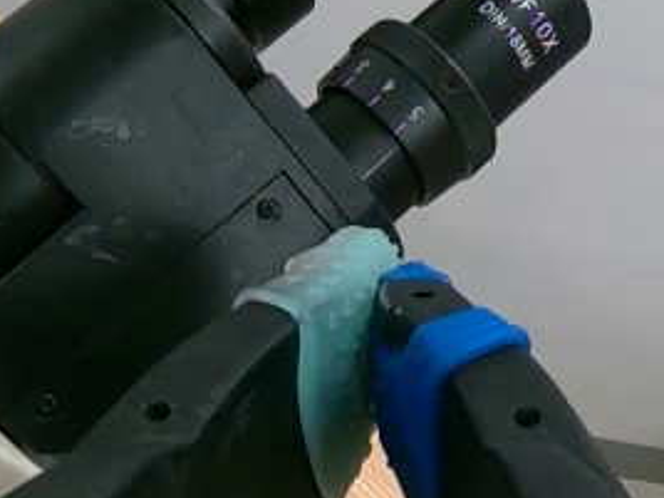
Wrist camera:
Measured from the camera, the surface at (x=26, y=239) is 0.157 metres away.
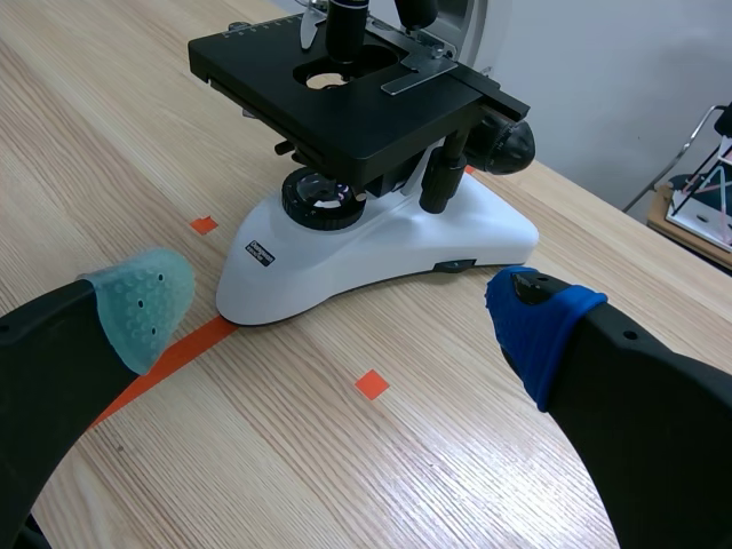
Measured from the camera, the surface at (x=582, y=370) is 0.091 metres away.
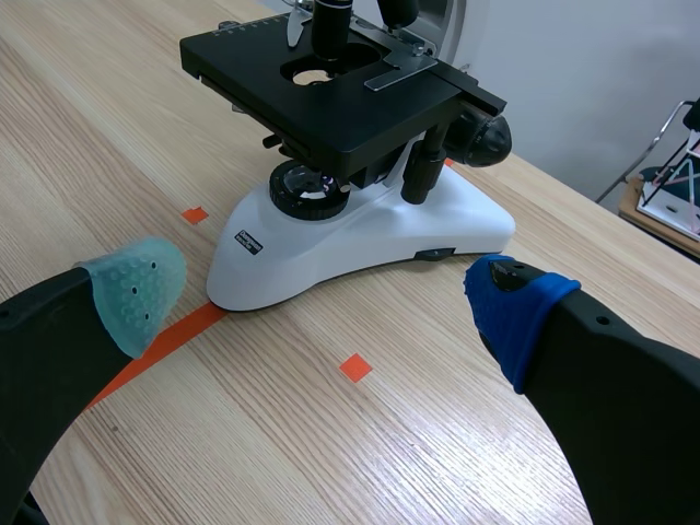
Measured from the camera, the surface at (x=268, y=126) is 0.233 metres away.
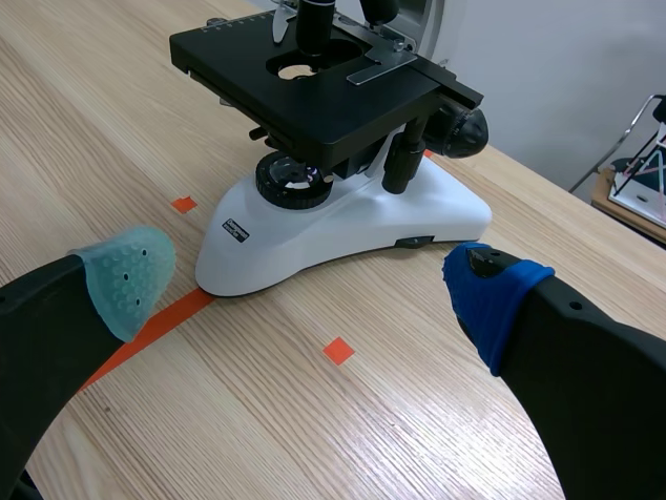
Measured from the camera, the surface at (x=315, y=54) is 0.270 metres away.
